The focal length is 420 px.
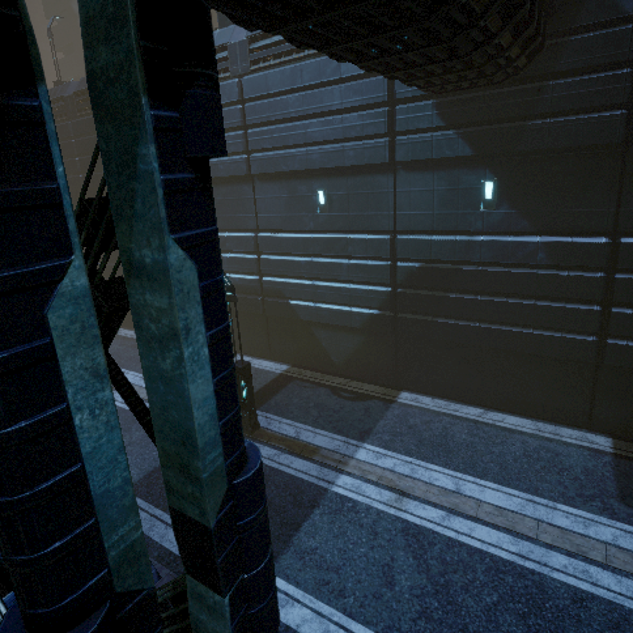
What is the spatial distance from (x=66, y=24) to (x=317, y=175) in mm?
41774

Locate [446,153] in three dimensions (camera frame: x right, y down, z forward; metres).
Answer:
(3.90, -4.97, 12.73)

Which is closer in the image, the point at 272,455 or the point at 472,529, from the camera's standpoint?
the point at 472,529

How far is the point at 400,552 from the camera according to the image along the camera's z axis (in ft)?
32.2

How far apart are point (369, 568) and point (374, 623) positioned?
1.14 metres

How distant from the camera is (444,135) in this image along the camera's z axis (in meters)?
12.6

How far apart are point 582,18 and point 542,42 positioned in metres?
1.22

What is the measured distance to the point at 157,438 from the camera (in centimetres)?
222

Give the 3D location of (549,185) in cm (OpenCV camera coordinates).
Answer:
(644, -370, 1195)

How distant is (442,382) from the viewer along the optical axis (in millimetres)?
15555

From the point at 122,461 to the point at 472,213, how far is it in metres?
13.3

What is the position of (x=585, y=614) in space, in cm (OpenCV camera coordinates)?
(493, 548, 854)

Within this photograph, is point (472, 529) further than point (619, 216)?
No

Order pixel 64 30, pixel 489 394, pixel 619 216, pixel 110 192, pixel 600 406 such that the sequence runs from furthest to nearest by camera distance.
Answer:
pixel 64 30, pixel 489 394, pixel 600 406, pixel 619 216, pixel 110 192

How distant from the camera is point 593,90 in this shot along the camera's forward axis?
419 inches

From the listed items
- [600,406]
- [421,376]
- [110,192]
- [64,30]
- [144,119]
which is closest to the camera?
[144,119]

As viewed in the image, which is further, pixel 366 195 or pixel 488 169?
pixel 366 195

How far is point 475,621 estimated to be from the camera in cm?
842

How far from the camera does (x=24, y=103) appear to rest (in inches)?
46.4

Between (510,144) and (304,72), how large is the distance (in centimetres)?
721

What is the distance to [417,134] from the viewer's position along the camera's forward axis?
13.0 m

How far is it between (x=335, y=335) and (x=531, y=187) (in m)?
8.58

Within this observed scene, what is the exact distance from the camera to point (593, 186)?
11505 mm
